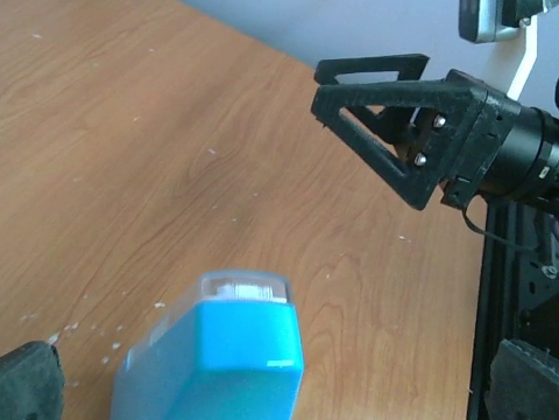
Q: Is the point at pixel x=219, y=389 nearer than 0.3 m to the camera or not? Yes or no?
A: yes
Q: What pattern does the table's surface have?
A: It has a brown wood-grain pattern.
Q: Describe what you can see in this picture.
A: A bright blue object with a clear top part stands on a brown wooden table scattered with small pale flecks, with a black robotic gripper at the upper right and dark fingertips at the lower left and right edges.
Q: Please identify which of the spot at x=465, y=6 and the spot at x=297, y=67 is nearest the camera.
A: the spot at x=465, y=6
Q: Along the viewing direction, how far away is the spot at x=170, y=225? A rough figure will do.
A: roughly 0.41 m
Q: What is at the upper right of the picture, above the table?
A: It is a black robotic gripper with open-framed fingers.
